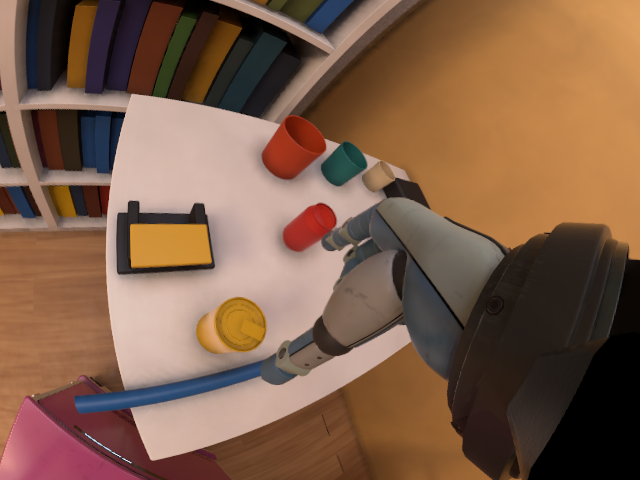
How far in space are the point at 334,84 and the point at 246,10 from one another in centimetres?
103.0

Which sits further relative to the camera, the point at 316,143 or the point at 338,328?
the point at 316,143

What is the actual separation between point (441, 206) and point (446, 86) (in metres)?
0.493

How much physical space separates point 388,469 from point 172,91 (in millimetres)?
1863

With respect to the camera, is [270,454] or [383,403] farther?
[383,403]

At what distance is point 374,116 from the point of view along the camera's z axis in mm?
1043

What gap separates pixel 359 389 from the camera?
1125mm

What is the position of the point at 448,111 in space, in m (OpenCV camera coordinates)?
(0.493, -0.493, 0.785)

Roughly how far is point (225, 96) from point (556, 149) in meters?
1.006

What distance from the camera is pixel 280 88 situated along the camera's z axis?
0.620 metres

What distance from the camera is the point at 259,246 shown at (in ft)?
1.231

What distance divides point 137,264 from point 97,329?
842 mm

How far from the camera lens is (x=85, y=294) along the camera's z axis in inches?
25.46

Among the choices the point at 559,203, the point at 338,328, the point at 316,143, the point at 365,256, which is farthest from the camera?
the point at 559,203

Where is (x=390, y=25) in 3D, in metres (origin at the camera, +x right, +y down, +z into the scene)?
(0.352, -1.071, 0.891)

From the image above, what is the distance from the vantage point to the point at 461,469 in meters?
0.660

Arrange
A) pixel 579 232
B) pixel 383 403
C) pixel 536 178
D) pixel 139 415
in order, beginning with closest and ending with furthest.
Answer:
pixel 579 232, pixel 139 415, pixel 536 178, pixel 383 403

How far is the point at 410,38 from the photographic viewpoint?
85.0 cm

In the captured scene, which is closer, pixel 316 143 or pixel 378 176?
pixel 316 143

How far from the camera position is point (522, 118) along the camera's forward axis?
0.580 metres

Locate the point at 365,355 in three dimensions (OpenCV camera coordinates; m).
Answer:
(0.082, 0.209, 0.416)

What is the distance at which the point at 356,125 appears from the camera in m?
1.123

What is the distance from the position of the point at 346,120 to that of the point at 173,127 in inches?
39.13
